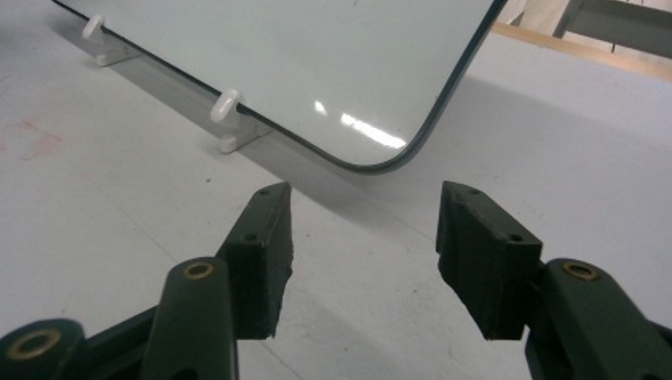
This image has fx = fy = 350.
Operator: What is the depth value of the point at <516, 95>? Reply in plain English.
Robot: The estimated depth of the point at <516, 95> from the camera is 29.1 cm.
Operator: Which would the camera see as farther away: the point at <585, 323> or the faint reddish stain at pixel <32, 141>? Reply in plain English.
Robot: Looking at the point at <585, 323> and the faint reddish stain at pixel <32, 141>, the one further back is the faint reddish stain at pixel <32, 141>.
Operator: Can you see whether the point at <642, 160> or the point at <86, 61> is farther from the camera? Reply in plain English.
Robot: Of the point at <642, 160> and the point at <86, 61>, the more remote from the camera is the point at <86, 61>.
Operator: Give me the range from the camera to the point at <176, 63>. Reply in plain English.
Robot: The camera sees the point at <176, 63> at a depth of 23.5 cm.
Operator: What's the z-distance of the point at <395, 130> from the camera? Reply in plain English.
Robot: Relative to the camera, the point at <395, 130> sits at a depth of 16.9 cm.
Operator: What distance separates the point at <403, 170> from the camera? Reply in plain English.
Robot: The depth of the point at <403, 170> is 22.0 cm.
